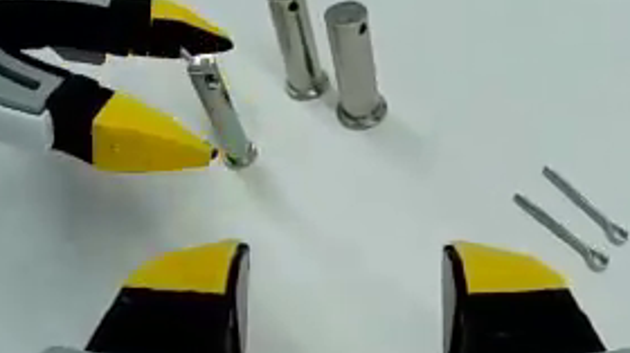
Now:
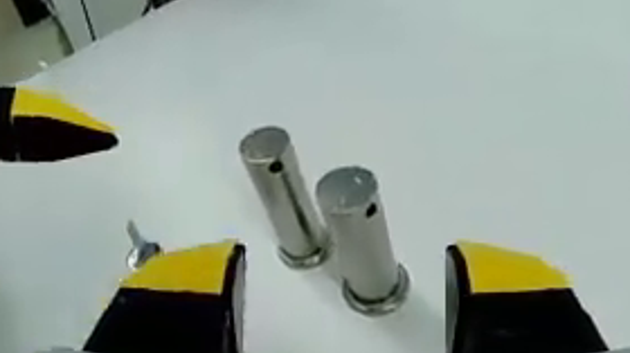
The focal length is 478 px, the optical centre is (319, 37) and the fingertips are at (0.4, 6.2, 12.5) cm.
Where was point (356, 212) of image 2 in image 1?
[352, 27]
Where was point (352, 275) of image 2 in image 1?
[344, 97]
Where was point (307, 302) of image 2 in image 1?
[307, 125]
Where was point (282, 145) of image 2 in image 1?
out of view
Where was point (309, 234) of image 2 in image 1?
[312, 74]
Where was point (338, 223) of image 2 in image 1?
[337, 42]
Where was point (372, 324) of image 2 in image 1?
[358, 138]
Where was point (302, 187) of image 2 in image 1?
[310, 31]
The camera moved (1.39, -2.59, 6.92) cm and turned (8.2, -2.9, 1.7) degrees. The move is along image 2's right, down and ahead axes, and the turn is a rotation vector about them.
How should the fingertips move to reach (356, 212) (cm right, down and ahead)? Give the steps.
Match in image 1: (352, 27)
Lens distortion: too large to triangulate
Depth by eye ≈ 13.3 cm
Right of the camera ≈ 1.1 cm
Down from the camera ≈ 5.1 cm
Offset = (right, down, depth) - fingertips = (1.1, 5.1, 13.3) - (0.4, 6.2, 12.5) = (0.7, -1.1, 0.8) cm
Would the fingertips close on that exact spot? maybe
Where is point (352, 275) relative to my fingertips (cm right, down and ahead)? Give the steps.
Match in image 1: (344, 97)
Lens distortion: too large to triangulate
Depth by eye ≈ 15.2 cm
Right of the camera ≈ 1.1 cm
Down from the camera ≈ 8.3 cm
Offset = (right, down, depth) - fingertips = (1.1, 8.3, 15.2) - (0.4, 6.2, 12.5) = (0.7, 2.1, 2.7) cm
Would the fingertips close on that exact spot? no
